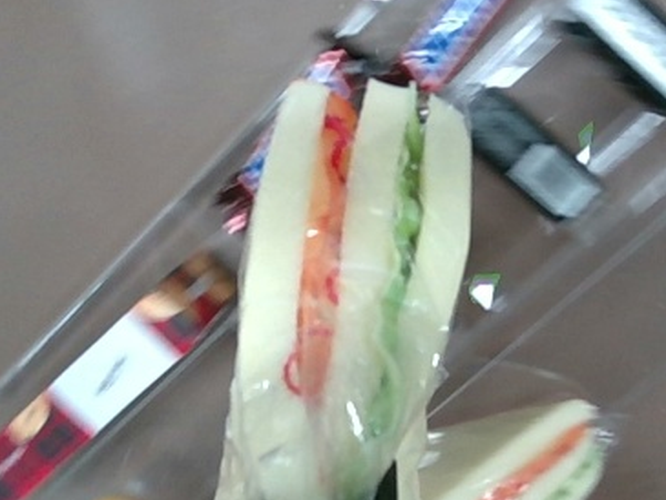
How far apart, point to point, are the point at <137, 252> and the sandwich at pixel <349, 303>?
In the real scene, the point at <137, 252> and the sandwich at pixel <349, 303> are separated by 406 mm, point to point.
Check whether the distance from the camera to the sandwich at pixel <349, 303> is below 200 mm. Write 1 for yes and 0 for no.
1
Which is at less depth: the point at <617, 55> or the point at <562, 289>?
Weighing the point at <617, 55> against the point at <562, 289> for camera distance, the nearer is the point at <617, 55>.
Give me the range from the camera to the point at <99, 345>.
The camera is separated from the point at <99, 345> by 415 mm.
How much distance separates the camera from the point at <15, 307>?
Along the camera's viewing axis, the point at <15, 307> is 545 mm out.
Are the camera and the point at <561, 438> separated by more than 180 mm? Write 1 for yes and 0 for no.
1
